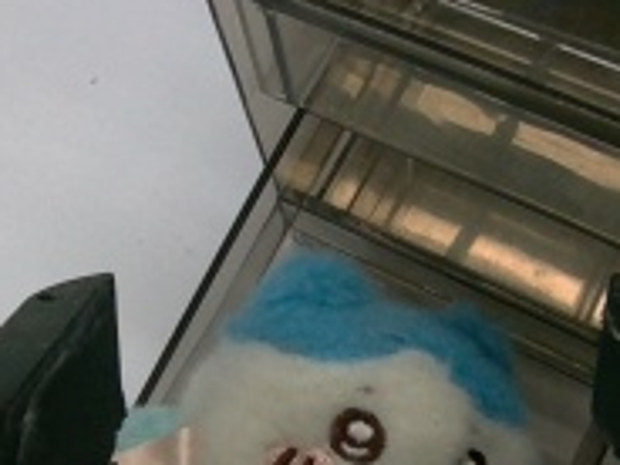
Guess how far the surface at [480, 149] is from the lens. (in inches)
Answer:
approximately 4.3 inches
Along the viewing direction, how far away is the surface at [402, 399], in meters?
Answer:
approximately 0.108 meters
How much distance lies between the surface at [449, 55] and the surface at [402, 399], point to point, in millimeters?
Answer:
approximately 49 millimeters
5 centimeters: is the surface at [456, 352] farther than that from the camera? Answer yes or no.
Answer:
yes
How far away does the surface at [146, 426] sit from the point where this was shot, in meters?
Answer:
approximately 0.102 meters
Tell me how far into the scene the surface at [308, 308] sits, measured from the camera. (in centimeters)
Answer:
approximately 11.3 centimeters
